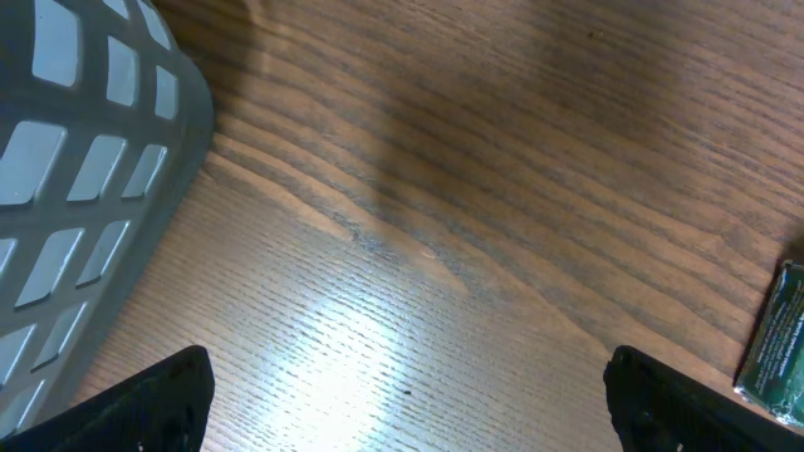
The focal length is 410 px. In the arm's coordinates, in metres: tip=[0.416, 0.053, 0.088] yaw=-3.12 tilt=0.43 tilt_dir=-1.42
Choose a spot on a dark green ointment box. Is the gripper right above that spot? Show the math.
Dark green ointment box: at (769, 387)
Where the gripper would land: (416, 292)
Offset right in the image: about 0.150 m
Offset up in the image: about -0.035 m
Image right, in the arm's axes = (cos(yaw), sin(yaw)) = (cos(-3.12), sin(-3.12)) = (-1.000, -0.022)
Image up, in the arm's axes = (-sin(yaw), cos(yaw)) = (0.022, -1.000)
Move = offset right * image right + offset up * image up = 0.150 * (-1.000, -0.022) + (-0.035) * (0.022, -1.000) = (-0.151, 0.032) m
Goal = tip + move = (0.416, 0.053) + (-0.151, 0.032) = (0.265, 0.085) m
Length of the move = sqrt((-0.151)^2 + 0.032^2) = 0.154 m
Lined up (within 0.02 m)? 0.154 >= 0.02, so no
